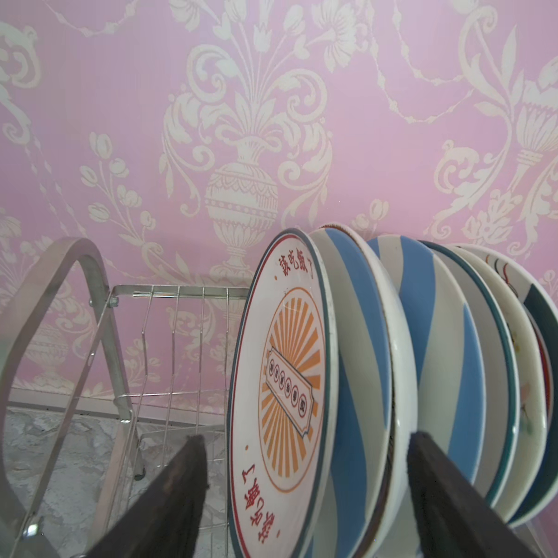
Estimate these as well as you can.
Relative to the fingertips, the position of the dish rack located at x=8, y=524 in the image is lower.
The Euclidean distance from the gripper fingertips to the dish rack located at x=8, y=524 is 0.164 m.
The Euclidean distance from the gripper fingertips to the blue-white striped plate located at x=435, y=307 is 0.122 m.
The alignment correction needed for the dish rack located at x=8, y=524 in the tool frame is 0.141 m left and 0.080 m down.
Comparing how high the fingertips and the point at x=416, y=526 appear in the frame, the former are higher.
